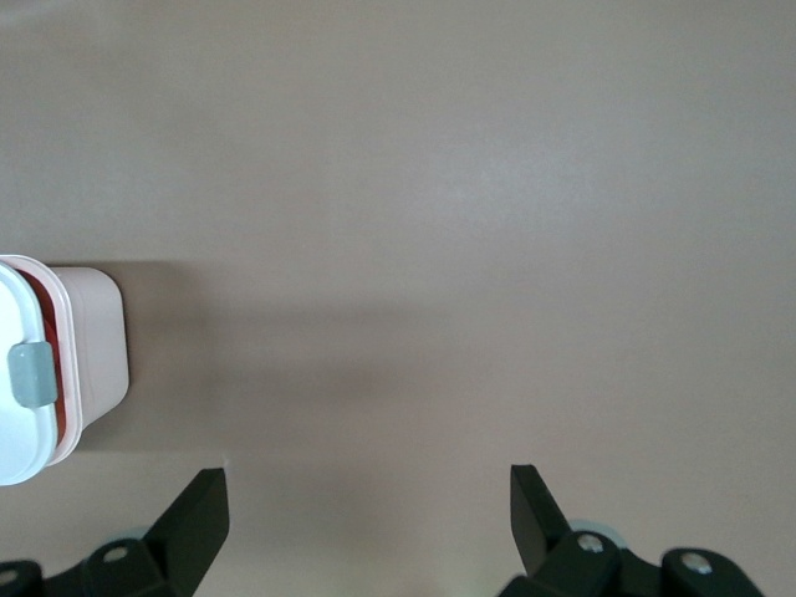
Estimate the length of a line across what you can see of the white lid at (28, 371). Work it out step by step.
True size ≈ 21.1 cm
Endpoints: (28, 286), (28, 478)
Size in pixels = 478 - 286 = 192 px
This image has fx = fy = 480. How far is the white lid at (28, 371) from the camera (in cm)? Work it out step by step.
Depth = focal length × true size / size in pixels = 480 × 21.1 / 192 = 52.8 cm
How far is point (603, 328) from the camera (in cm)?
61.2
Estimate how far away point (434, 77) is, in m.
0.58
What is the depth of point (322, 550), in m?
0.68
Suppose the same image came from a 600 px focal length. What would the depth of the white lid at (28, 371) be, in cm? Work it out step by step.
Depth = focal length × true size / size in pixels = 600 × 21.1 / 192 = 65.9 cm
